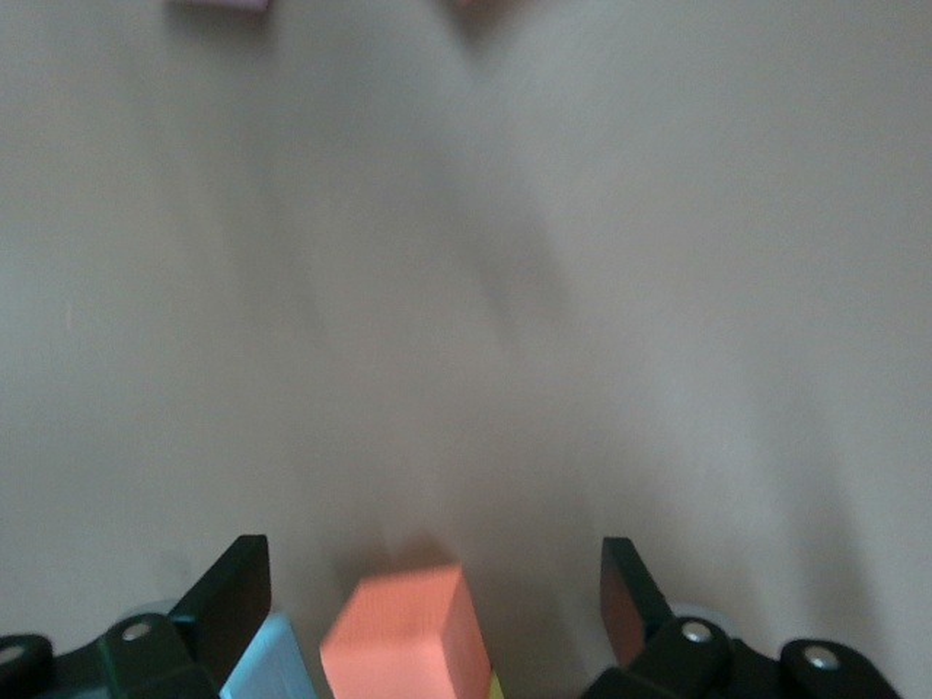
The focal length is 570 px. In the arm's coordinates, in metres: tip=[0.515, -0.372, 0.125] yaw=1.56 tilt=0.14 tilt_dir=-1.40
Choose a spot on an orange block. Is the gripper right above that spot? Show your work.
Orange block: at (405, 637)
Where the gripper would land: (486, 446)
Error right in the image ≈ -0.031 m
Error up in the image ≈ -0.073 m
Image right, in the arm's axes = (cos(yaw), sin(yaw)) = (cos(1.56), sin(1.56)) = (0.011, 1.000)
Image up, in the arm's axes = (-sin(yaw), cos(yaw)) = (-1.000, 0.011)
Move = error right × image right + error up × image up = -0.031 × (0.011, 1.000) + (-0.073) × (-1.000, 0.011) = (0.073, -0.032) m
Goal = tip + move = (0.515, -0.372) + (0.073, -0.032) = (0.588, -0.404) m
Length of the move = √(0.073² + (-0.032)²) = 0.080 m
Lined up (within 0.02 m)? 0.080 ≥ 0.02, so no
